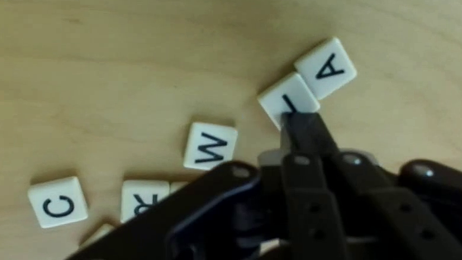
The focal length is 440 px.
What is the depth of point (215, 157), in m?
0.17
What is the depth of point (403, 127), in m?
0.18
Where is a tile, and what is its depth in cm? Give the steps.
Pixel: (57, 199)
Edge pixels: (33, 208), (83, 197)
Apparent span = √((83 − 33)² + (208 − 197)²) = 51 px
Physical span ≈ 1.9 cm
Depth = focal length × physical span / apparent span = 440 × 1.9 / 51 = 16.4 cm
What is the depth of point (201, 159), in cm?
17.0
